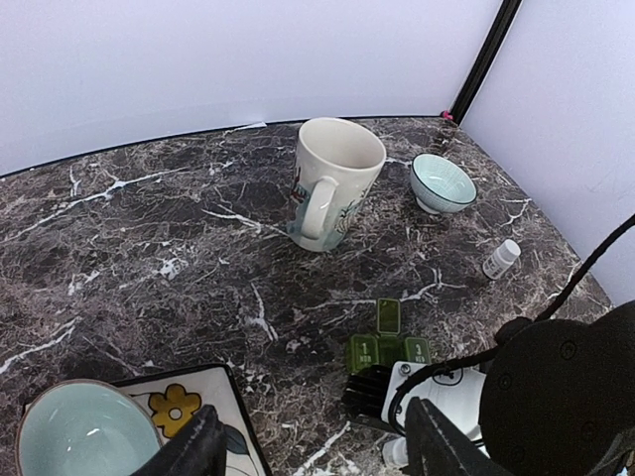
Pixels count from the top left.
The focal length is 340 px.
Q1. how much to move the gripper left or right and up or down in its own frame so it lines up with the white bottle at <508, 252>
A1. 27.0 cm to the right and 9.7 cm down.

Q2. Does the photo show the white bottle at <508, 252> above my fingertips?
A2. Yes.

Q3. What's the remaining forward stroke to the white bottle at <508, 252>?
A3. 31.0 cm.

